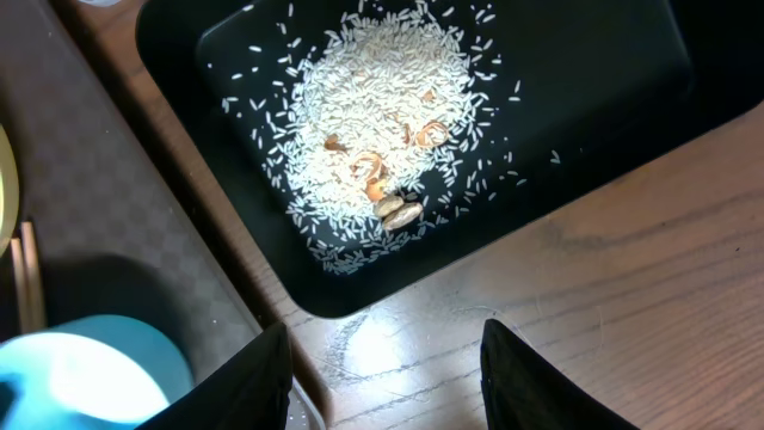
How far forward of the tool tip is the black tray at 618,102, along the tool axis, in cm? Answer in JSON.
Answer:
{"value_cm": 16.0}
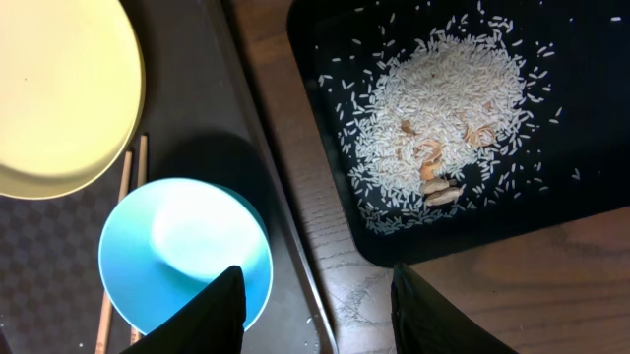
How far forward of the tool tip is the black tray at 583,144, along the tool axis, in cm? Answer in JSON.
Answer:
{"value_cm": 14.6}
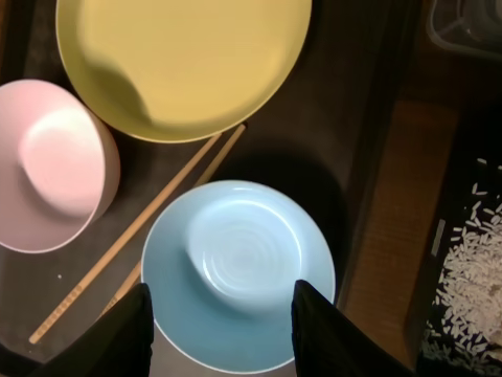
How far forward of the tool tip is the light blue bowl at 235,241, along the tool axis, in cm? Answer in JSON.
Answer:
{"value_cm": 14.2}
